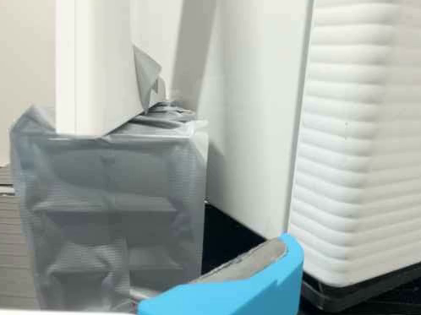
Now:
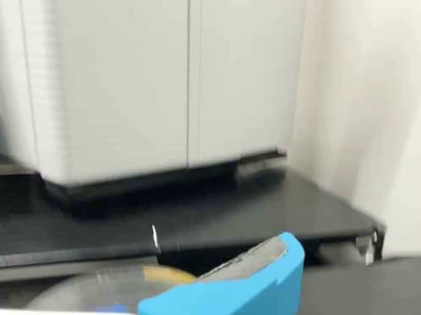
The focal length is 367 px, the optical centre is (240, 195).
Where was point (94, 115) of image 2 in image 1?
[396, 185]
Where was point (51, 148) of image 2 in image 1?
[325, 234]
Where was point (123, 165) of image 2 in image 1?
[409, 256]
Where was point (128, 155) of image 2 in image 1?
[417, 240]
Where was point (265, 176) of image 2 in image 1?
out of view
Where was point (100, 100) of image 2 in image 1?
[409, 160]
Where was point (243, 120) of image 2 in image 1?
out of view
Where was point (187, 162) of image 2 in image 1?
out of view
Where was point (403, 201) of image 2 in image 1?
out of view
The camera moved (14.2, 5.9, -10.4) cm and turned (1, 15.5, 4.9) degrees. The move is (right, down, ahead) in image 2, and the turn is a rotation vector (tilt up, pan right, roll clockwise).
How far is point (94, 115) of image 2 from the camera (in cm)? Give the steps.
Same point in image 1: (396, 185)
Lens distortion: small
Without the rotation = (396, 185) rotated by (-1, -15.5, -4.9) degrees = (288, 184)
Parallax in x = 288 - 94 = 194 px
Pixels from centre = 288 - 240 = 48 px
Depth = (focal length * move right - pixels from centre * move ahead) / parallax = (367 * 14.2 - 48 * (-10.4)) / 194 = (5211.4 - (-499.2)) / 194 = 5710.6 / 194 = 29.4 cm
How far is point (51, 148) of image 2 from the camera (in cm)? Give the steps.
Same point in image 1: (325, 234)
Lens distortion: small
Without the rotation = (325, 234) rotated by (-1, -15.5, -4.9) degrees = (228, 236)
Parallax in x = 228 - 51 = 177 px
Pixels from centre = 228 - 240 = -12 px
Depth = (focal length * move right - pixels from centre * move ahead) / parallax = (367 * 14.2 - (-12) * (-10.4)) / 177 = (5211.4 - 124.8) / 177 = 5086.6 / 177 = 28.7 cm
